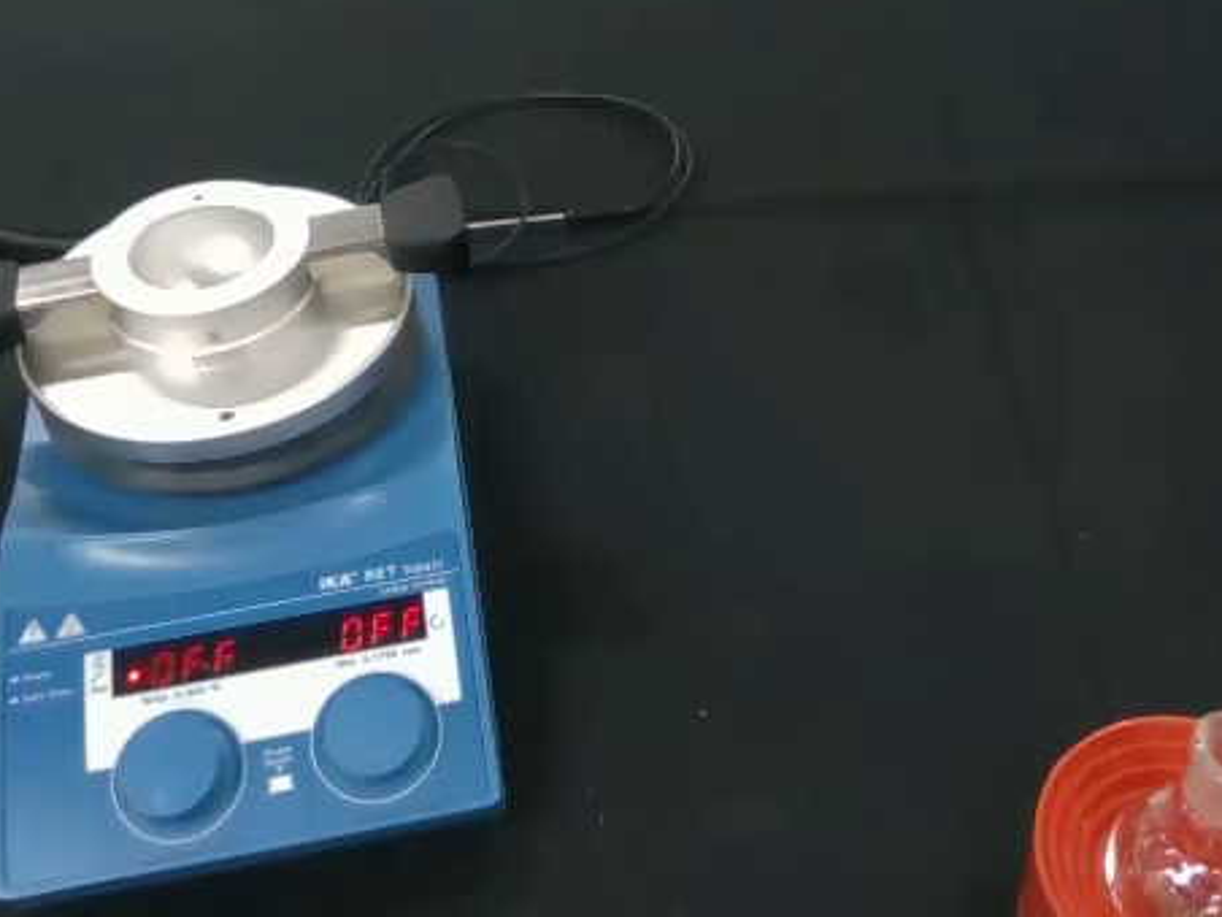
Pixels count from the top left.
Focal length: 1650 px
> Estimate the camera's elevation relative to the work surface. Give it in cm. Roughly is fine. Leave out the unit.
49
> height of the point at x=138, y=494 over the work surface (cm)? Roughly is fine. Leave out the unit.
6
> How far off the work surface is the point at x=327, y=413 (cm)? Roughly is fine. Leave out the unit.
7
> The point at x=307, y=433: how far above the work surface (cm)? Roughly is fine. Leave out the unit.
7
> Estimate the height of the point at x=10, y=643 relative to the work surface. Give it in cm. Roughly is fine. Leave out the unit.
5
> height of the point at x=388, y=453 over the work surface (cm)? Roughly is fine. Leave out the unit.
6
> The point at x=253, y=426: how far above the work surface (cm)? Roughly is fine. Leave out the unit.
8
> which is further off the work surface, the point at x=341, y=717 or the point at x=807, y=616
point at x=341, y=717
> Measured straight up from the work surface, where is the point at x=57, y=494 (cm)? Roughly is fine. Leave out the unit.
6
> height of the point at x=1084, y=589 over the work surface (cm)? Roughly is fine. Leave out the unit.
0
